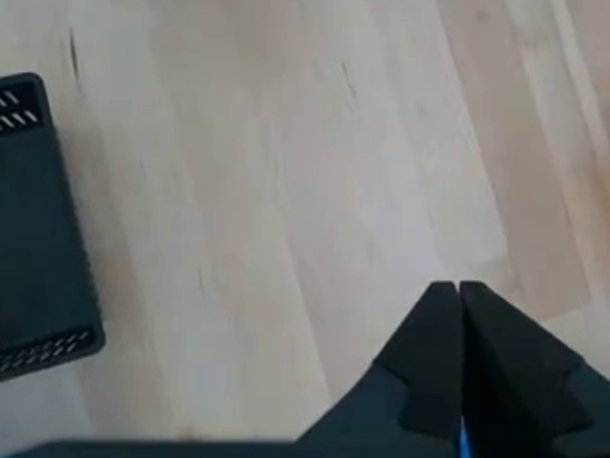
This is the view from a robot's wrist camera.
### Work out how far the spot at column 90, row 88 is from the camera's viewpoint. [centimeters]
40.9

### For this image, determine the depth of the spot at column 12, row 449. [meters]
0.392

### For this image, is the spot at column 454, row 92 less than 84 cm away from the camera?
yes

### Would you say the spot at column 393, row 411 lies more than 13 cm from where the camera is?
no

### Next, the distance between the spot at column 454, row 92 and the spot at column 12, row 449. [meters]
0.354

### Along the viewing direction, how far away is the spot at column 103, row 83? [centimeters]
40.9

